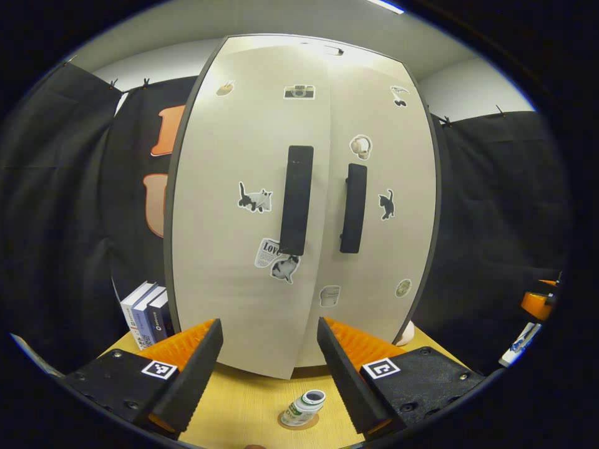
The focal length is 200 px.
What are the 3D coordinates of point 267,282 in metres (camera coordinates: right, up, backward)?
(-0.043, -0.093, -0.265)

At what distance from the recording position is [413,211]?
28.3 centimetres

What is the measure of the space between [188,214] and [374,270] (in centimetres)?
29.9

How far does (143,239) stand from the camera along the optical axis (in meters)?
0.714

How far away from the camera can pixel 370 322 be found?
30.7cm

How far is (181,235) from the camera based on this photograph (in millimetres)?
269

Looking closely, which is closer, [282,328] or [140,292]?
[282,328]

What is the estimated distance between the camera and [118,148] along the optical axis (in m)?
0.594

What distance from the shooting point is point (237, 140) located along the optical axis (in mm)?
246

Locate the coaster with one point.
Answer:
[291,425]

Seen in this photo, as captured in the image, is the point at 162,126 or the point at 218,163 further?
the point at 162,126

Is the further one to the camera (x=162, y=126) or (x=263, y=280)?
(x=162, y=126)

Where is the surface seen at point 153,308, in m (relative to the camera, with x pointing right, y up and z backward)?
(-0.312, -0.214, -0.313)

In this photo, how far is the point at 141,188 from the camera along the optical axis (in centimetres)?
68.0

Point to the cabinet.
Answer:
(305, 206)

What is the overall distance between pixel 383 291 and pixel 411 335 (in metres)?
0.364

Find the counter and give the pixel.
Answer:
(243, 405)

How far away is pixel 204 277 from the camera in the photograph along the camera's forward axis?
27.1 cm

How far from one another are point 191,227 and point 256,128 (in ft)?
0.627

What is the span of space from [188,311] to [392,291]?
36.4cm
